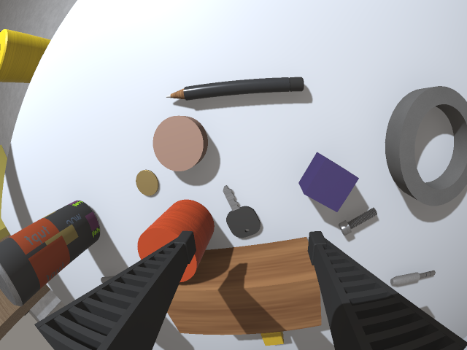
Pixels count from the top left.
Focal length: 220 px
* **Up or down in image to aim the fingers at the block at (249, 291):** down
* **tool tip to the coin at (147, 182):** 118 mm
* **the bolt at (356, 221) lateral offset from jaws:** right 88 mm
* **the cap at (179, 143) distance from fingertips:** 93 mm
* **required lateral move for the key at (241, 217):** left
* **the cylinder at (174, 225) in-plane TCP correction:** left 53 mm, up 2 mm
